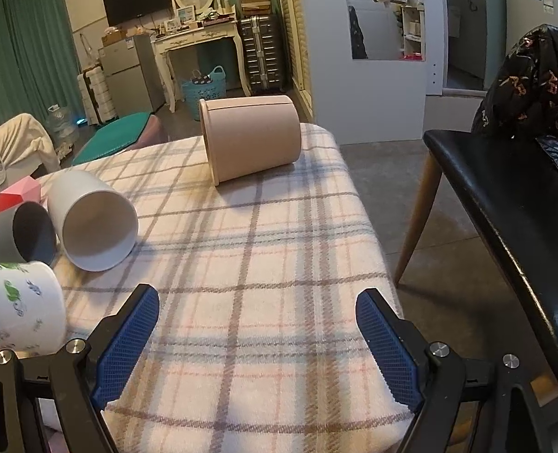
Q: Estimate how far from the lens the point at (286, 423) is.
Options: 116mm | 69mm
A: 116mm
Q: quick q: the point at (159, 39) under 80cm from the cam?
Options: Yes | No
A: No
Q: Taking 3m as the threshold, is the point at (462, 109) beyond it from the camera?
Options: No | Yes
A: No
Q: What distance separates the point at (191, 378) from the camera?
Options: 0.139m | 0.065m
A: 0.139m
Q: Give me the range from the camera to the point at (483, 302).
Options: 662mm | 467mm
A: 662mm
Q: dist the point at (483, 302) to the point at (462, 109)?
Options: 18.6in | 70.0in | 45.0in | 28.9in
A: 45.0in
